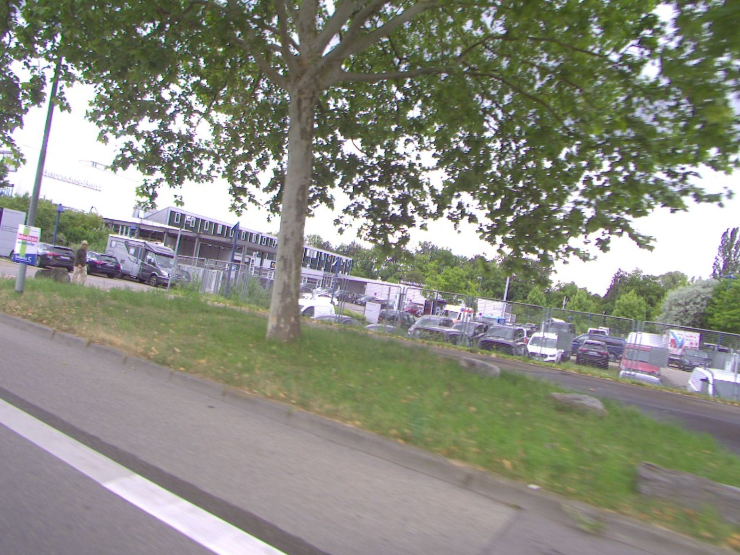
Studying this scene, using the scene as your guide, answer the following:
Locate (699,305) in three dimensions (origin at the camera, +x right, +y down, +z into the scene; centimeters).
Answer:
(3444, 281, 4761)

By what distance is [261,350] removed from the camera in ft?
24.8

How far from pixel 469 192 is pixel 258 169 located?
6.07 metres

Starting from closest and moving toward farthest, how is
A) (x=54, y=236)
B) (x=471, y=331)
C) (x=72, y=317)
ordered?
(x=72, y=317), (x=471, y=331), (x=54, y=236)

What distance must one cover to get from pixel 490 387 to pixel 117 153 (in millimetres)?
9780

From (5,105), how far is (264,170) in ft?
18.3

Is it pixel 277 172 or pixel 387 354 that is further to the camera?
pixel 277 172

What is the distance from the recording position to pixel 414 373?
735cm

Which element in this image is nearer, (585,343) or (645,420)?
(645,420)

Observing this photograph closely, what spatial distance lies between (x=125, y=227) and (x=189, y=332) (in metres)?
41.4

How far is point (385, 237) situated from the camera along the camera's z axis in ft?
39.8

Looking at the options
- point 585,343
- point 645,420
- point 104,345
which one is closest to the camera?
point 645,420

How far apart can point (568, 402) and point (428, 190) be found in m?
7.29

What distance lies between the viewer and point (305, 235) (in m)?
8.38

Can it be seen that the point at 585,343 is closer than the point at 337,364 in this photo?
No

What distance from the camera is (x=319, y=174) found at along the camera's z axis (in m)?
11.9

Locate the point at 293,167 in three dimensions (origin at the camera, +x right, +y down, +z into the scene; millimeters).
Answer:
(-1360, -1891, 8405)

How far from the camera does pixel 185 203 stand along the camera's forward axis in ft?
41.4

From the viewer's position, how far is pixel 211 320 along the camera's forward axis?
10.4 meters

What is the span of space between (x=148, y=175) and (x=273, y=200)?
127 inches

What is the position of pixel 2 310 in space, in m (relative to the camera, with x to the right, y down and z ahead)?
(-6.86, 0.59, 8.85)

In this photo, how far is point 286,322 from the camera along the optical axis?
8.22 meters

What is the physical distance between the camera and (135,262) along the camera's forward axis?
1255 inches
